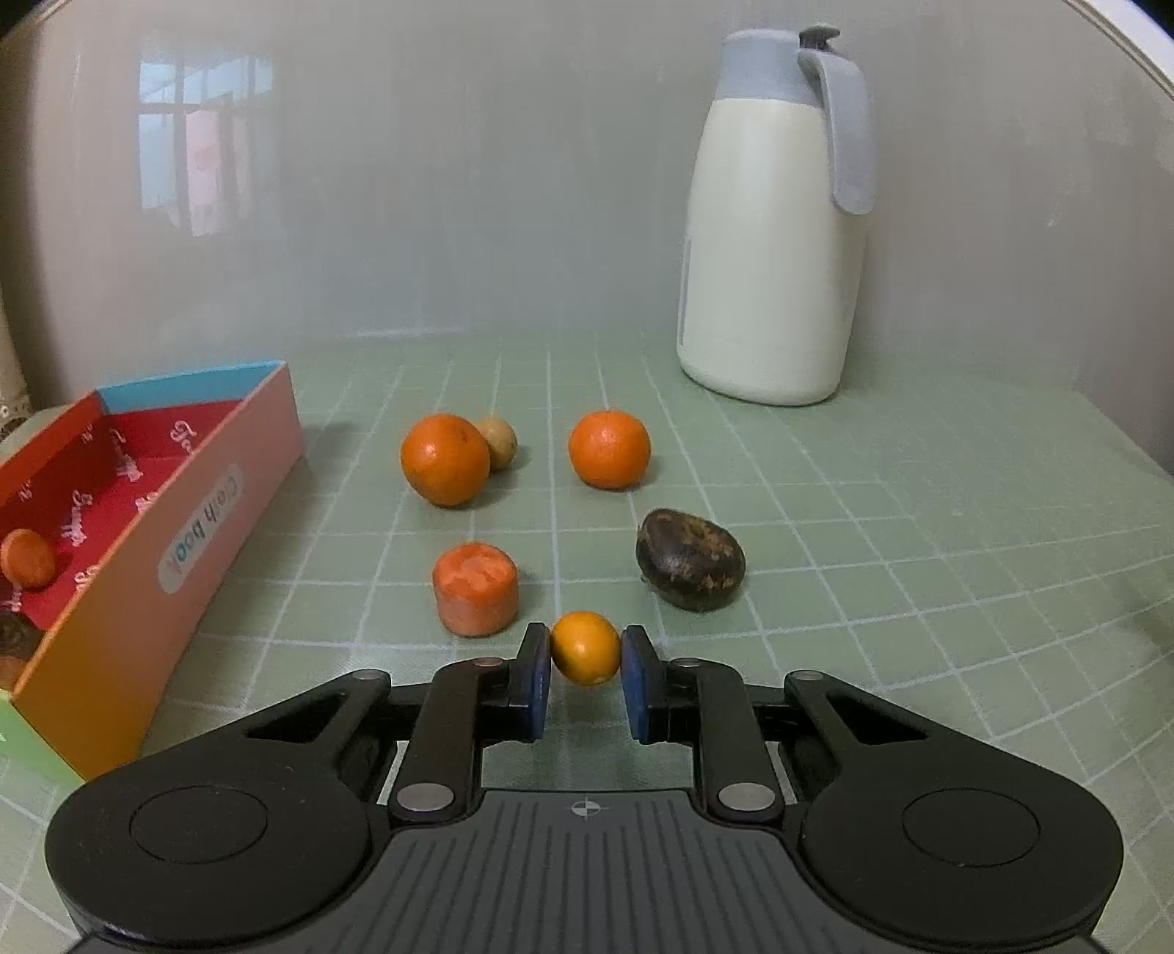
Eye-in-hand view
If the camera may only move in a straight line, which of the small tan fruit at (x=499, y=435) or the dark brown fruit at (x=690, y=561) is the longer trip to bump?
[A] the small tan fruit
[B] the dark brown fruit
-> A
If objects were handed over in order from the top of the image to the bottom, which of the dark brown fruit at (x=690, y=561) or the grey lid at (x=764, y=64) would be handed over first?
[A] the dark brown fruit
[B] the grey lid
-> B
Which way in the image should the small tan fruit at (x=499, y=435) be dragged so it ends up nearer the dark brown fruit at (x=690, y=561), right or left?
[A] left
[B] right
-> B
Imagine walking toward the camera from a point far beyond both objects along its line of sight. Which would you reach second, the small tan fruit at (x=499, y=435) or the dark brown fruit at (x=690, y=561)?
[A] the dark brown fruit
[B] the small tan fruit
-> A
In the camera image, the small tan fruit at (x=499, y=435) is absent from which side of the dark brown fruit at (x=690, y=561): left or right?
[A] left
[B] right
-> B
Measuring sideways from the grey lid, which edge of the frame, left or right, could a ruler reach only in the longest distance?
[A] left
[B] right
-> A
